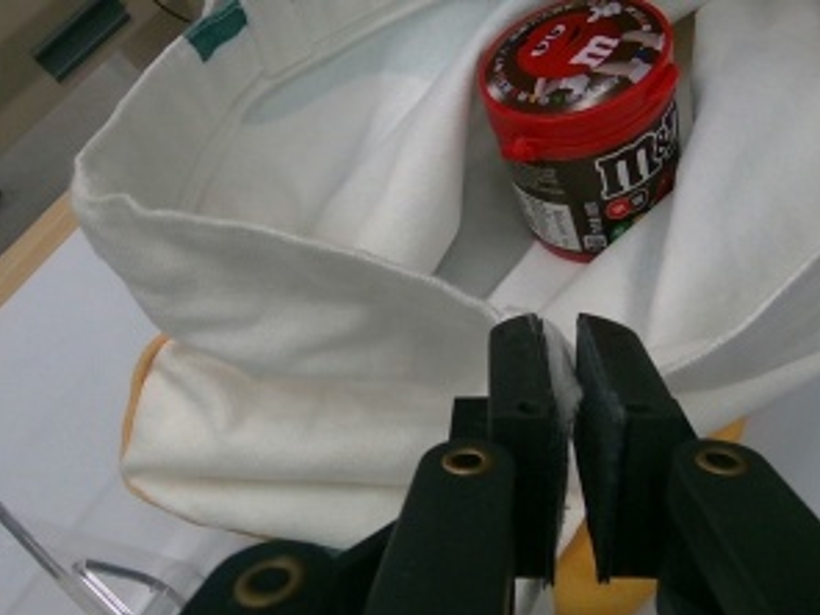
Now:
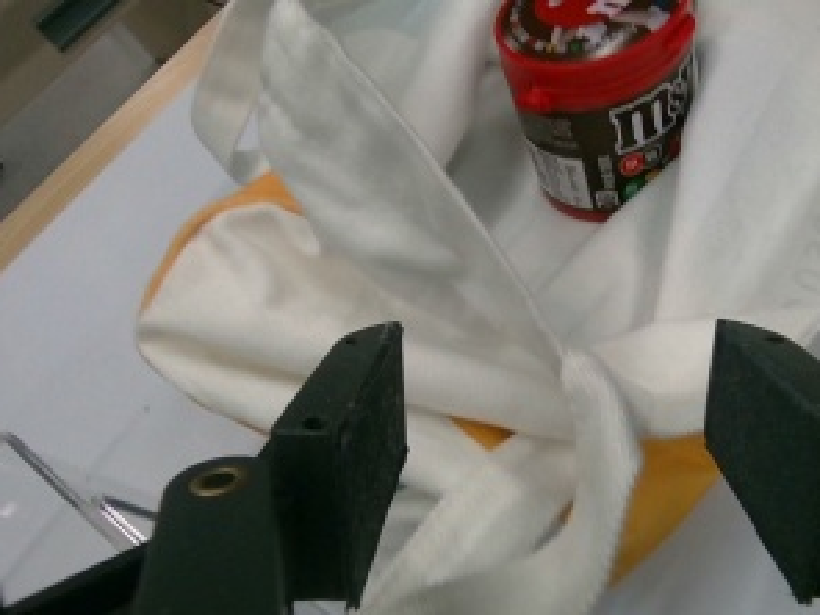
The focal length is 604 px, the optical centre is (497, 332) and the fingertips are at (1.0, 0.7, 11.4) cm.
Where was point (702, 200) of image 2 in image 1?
[694, 238]
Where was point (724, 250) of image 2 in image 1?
[717, 288]
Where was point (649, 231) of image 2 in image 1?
[637, 271]
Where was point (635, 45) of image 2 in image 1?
[618, 96]
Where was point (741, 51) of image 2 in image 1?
[737, 92]
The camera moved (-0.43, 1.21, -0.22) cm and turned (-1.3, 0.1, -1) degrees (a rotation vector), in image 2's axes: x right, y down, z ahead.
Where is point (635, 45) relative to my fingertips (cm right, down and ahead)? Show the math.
In image 1: (618, 96)
Lens distortion: small
Without the rotation = (618, 96) rotated by (1.3, -0.1, 1) degrees = (622, 82)
Parallax in y = 82 - 45 = 37 px
Pixels from centre = 82 - 332 = -250 px
Depth = (focal length * move down - pixels from centre * move ahead) / parallax = (604 * 1.21 - (-250) * (-0.22)) / 37 = (730.84 - 55) / 37 = 675.84 / 37 = 18.3 cm
Right of the camera = (x - centre x) * depth / focal length = (635 - 497) * 18.3 / 604 = 4.2 cm
Down from the camera = (y - centre y) * depth / focal length = (45 - 332) * 18.3 / 604 = -8.7 cm
From the fingertips = (right, down, depth) - fingertips = (4.2, -8.7, 18.3) - (1.0, 0.7, 11.4) = (3.2, -9.4, 6.9) cm
Would closing now pinch that exact spot? no
